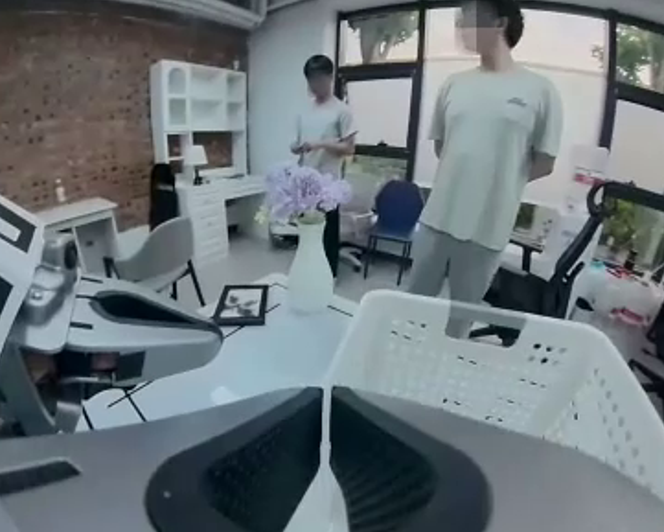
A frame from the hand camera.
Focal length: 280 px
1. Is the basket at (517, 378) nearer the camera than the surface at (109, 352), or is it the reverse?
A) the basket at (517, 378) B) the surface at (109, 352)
B
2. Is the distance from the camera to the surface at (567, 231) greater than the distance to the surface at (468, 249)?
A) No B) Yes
B
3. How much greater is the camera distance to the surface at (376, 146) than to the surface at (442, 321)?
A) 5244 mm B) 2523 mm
B
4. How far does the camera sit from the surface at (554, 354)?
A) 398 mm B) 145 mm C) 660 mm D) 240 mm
D
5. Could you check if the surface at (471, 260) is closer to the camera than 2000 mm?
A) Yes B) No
A
